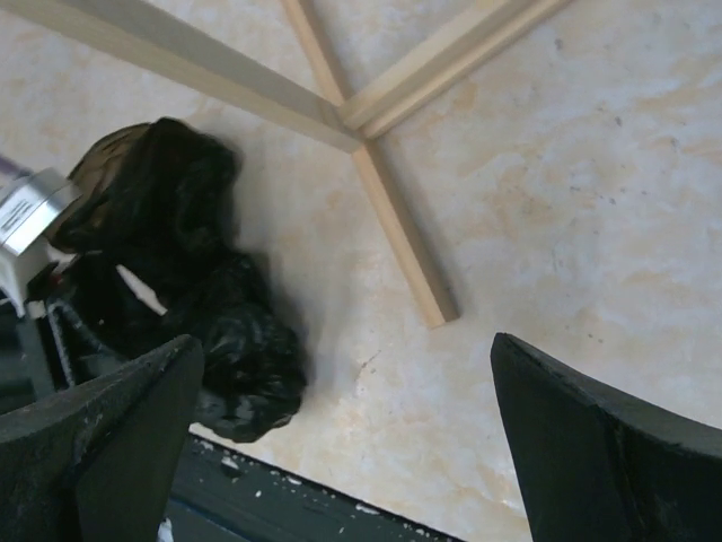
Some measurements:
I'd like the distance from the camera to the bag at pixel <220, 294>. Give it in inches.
approx. 12.8 in
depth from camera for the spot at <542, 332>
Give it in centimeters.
approx. 28.1 cm
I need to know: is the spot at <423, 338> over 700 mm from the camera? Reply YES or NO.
NO
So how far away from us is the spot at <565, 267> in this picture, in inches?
approx. 10.8 in
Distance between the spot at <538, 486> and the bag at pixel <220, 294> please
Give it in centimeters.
approx. 25.5 cm
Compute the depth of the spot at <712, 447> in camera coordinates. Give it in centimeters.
approx. 6.6 cm
